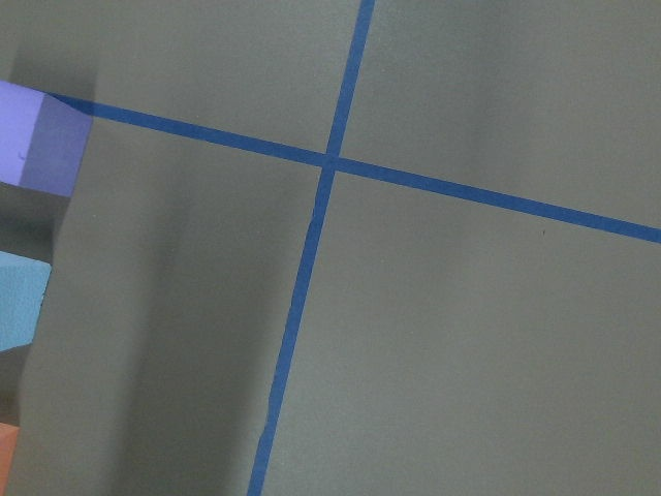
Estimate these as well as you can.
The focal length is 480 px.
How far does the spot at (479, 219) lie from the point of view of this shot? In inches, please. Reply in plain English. The camera is separated from the spot at (479, 219) by 13.9 inches.
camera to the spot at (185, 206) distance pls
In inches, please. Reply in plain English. The depth of the spot at (185, 206) is 13.9 inches.
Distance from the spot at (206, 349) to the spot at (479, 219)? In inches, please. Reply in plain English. The spot at (479, 219) and the spot at (206, 349) sit about 8.8 inches from each other.
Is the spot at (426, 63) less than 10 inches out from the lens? no
